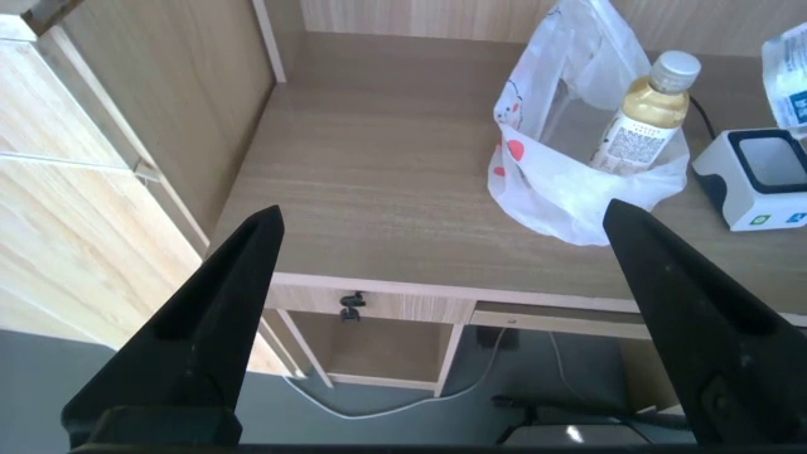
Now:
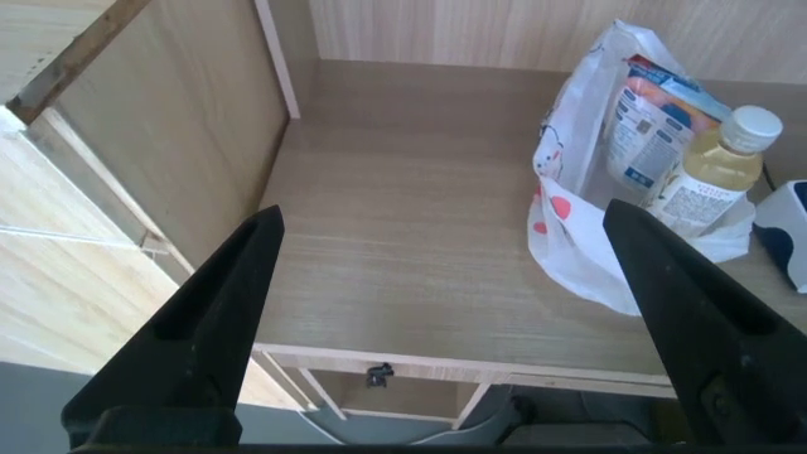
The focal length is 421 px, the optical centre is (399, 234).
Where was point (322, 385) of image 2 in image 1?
[305, 339]
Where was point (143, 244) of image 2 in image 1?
[136, 169]
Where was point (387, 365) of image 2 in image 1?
[359, 294]
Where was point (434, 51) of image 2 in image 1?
[412, 22]
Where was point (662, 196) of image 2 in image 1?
[606, 139]
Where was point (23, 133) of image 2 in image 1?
[33, 44]
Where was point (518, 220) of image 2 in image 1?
[483, 168]
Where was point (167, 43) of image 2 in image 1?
out of view
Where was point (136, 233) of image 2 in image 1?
[130, 159]
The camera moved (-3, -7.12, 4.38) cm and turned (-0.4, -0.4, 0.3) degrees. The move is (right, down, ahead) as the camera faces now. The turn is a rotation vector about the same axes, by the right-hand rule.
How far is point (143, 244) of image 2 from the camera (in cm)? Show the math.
Same point in image 1: (136, 169)
Lens distortion: small
Corrected for the turn = (136, 169) rotated by (0.4, 0.4, -0.3) degrees = (139, 168)
Parallax in y = 168 − 244 = -76 px
Pixels from centre = 168 − 234 = -66 px
Depth = (focal length × move down − pixels from centre × move ahead) ÷ parallax = (421 × (-7.12) − (-66) × 4.38) ÷ (-76) = (-2997.52 − (-289.08)) ÷ (-76) = -2708.44 ÷ (-76) = 35.6 cm
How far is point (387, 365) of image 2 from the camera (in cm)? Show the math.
Same point in image 1: (359, 294)
Lens distortion: small
Corrected for the turn = (359, 294) rotated by (0.4, 0.4, -0.3) degrees = (362, 291)
Parallax in y = 291 − 365 = -74 px
Pixels from centre = 291 − 234 = 57 px
Depth = (focal length × move down − pixels from centre × move ahead) ÷ parallax = (421 × (-7.12) − 57 × 4.38) ÷ (-74) = (-2997.52 − 249.66) ÷ (-74) = -3247.18 ÷ (-74) = 43.9 cm
